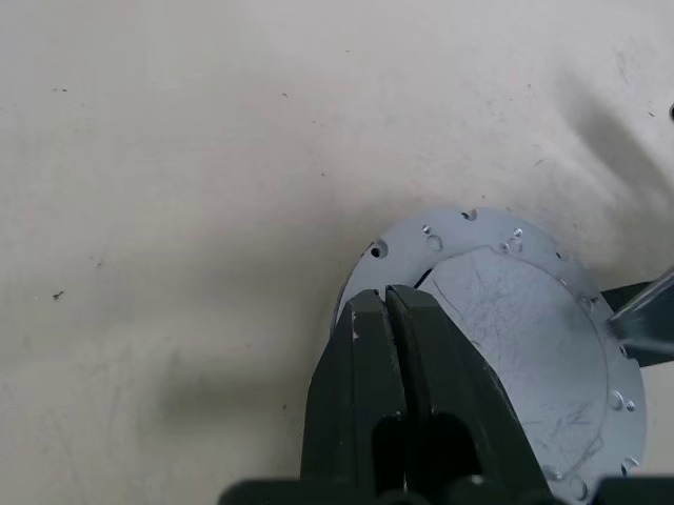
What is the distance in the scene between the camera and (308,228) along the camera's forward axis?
14.2 cm

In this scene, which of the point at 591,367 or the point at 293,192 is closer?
the point at 591,367

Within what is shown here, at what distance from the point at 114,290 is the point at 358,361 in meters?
0.09

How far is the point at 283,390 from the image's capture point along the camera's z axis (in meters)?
0.12

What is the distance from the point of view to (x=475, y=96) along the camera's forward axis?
19.2cm

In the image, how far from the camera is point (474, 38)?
0.21 meters

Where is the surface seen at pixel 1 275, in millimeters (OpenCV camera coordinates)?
(-92, 5, 112)

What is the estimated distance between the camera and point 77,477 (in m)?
0.10

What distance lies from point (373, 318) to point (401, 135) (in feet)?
0.36

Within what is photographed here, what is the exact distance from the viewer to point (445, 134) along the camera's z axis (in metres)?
0.18

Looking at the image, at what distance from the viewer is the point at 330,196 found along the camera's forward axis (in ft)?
0.49

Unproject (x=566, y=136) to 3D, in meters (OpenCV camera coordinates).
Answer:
(0.113, -0.059, 0.204)

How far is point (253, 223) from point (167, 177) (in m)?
0.03

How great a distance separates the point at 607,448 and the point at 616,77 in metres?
0.22

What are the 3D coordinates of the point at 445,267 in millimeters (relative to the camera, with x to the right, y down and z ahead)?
(31, 4, 119)

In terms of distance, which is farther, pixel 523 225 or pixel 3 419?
pixel 523 225

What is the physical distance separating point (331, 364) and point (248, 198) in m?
0.08

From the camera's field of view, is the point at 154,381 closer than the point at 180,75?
Yes

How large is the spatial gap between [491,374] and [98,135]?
0.441 feet

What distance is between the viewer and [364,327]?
0.252 feet

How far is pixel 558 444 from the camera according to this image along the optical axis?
0.10 metres
